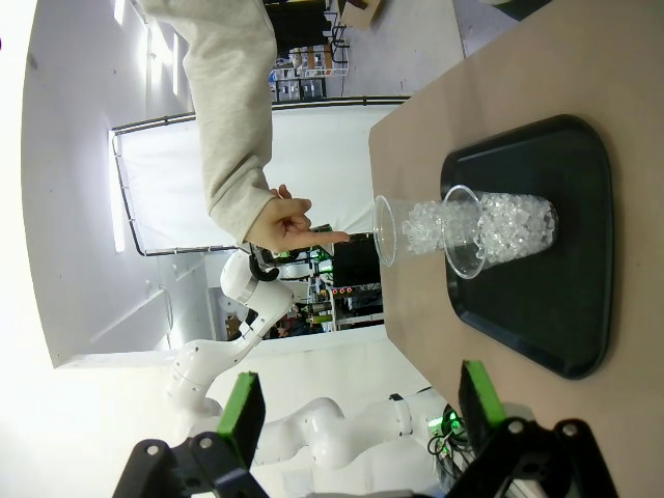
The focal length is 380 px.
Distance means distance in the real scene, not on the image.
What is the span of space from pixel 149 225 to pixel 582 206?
92.29 inches

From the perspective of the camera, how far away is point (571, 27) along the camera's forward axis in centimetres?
26.3

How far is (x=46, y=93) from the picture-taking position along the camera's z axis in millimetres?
1807

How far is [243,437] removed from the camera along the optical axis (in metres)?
0.111

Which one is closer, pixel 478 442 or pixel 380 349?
pixel 478 442

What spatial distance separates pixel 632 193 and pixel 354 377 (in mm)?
1184

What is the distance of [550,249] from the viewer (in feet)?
1.265

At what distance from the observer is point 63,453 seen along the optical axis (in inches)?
46.16

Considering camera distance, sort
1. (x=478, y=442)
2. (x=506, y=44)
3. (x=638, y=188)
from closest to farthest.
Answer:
(x=478, y=442)
(x=638, y=188)
(x=506, y=44)

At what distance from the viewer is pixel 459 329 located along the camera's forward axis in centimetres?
67.7

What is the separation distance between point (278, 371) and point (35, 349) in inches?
45.06

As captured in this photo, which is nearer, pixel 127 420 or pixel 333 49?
pixel 127 420

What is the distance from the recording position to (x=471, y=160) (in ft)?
1.781

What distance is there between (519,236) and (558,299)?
125 millimetres

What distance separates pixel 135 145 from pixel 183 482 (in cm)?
234.2

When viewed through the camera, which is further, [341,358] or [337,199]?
[337,199]

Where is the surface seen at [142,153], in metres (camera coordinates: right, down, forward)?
(-1.094, -0.648, 2.033)

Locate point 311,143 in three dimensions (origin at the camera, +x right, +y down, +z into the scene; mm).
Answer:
(-75, -668, 2086)

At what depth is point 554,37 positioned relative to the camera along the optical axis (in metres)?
0.295

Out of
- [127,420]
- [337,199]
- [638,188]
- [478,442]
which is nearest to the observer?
[478,442]

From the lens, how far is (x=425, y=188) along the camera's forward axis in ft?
2.590

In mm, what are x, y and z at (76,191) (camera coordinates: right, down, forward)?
(-1705, -477, 2181)

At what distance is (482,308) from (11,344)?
1870 millimetres
